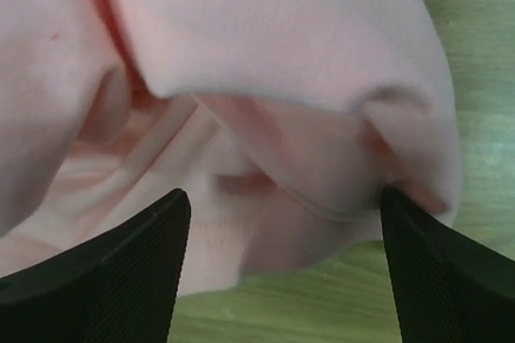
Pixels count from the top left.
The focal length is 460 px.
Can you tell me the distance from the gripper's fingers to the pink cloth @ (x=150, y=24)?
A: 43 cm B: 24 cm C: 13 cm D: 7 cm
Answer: D
